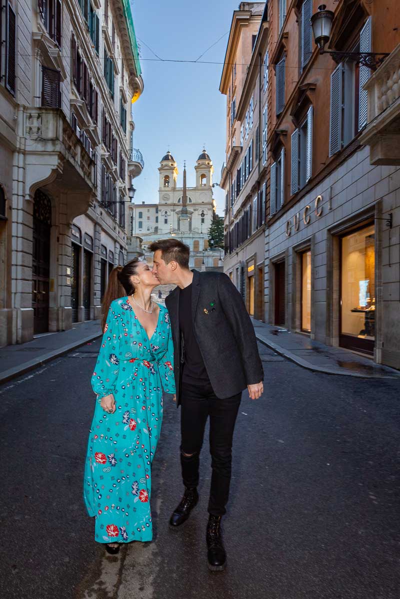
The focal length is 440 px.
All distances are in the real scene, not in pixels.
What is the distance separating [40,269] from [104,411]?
13.7 m

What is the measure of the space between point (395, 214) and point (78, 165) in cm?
1049

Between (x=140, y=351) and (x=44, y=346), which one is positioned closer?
(x=140, y=351)

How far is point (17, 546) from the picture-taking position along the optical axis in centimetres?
256

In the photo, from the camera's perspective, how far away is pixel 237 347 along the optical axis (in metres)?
2.66

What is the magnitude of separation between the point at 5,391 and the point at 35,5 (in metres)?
12.3

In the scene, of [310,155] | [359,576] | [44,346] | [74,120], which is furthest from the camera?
[74,120]

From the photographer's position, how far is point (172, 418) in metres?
5.51

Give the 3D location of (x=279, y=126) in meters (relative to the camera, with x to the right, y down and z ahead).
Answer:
(3.50, -7.62, 19.50)

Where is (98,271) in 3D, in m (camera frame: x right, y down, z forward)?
(-5.63, -1.54, 24.72)

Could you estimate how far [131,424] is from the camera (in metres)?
2.55

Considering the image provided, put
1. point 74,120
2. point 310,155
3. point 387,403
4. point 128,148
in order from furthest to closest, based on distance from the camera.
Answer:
point 128,148, point 74,120, point 310,155, point 387,403

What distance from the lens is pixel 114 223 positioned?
1160 inches

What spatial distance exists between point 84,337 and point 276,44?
51.6ft

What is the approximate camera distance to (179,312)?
2740 mm

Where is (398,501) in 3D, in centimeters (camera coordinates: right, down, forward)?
(144, 147, 322)

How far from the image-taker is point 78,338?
13.9m

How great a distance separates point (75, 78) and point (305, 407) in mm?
17427

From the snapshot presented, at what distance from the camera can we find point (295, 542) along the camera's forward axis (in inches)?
103

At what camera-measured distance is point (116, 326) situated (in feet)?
8.51

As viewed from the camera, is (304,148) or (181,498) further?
(304,148)

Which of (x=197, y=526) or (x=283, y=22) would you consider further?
(x=283, y=22)

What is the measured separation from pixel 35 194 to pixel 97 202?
8.82m
